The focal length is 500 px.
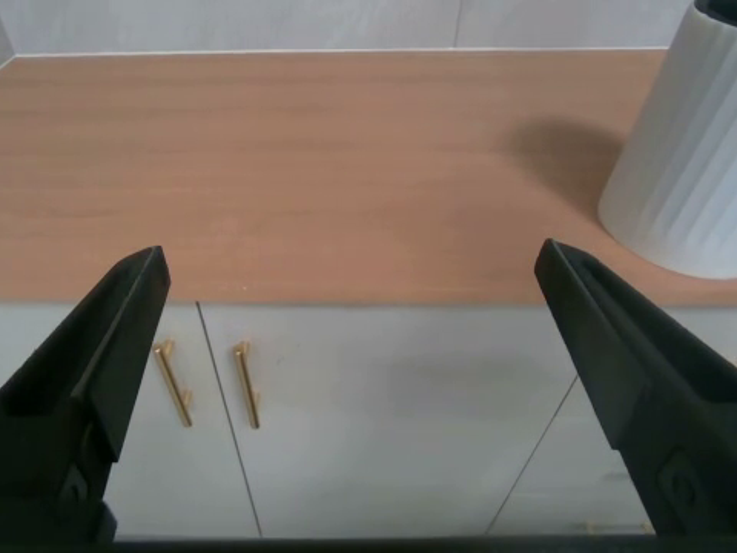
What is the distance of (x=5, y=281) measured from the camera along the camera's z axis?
0.424 metres

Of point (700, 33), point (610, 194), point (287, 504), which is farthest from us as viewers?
point (287, 504)

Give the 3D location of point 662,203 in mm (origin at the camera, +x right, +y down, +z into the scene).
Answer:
(258, -64, 464)

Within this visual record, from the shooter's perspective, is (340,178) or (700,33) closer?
(700,33)

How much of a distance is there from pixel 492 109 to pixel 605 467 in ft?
1.842

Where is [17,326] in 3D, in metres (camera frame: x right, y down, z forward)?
(-0.348, 0.049, 0.457)

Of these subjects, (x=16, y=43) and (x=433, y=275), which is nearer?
(x=433, y=275)

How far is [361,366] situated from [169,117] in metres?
0.439

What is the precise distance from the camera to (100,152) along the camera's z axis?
1.949 feet

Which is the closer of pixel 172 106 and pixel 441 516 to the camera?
pixel 172 106

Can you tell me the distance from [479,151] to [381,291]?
0.290 meters

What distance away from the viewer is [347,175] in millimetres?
583

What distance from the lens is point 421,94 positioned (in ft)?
2.538

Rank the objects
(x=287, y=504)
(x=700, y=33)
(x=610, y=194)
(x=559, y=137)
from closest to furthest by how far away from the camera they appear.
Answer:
(x=700, y=33), (x=610, y=194), (x=559, y=137), (x=287, y=504)

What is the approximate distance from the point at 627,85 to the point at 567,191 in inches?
14.28

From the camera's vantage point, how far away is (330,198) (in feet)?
1.792

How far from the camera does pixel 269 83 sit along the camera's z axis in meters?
0.779

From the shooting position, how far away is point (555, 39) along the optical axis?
90.9cm

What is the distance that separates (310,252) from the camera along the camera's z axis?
0.476m

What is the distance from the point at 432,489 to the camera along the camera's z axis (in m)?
0.833

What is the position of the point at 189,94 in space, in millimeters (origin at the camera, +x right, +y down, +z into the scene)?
(-274, -278, 737)

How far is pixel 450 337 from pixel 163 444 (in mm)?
440

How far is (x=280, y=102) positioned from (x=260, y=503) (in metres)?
0.677
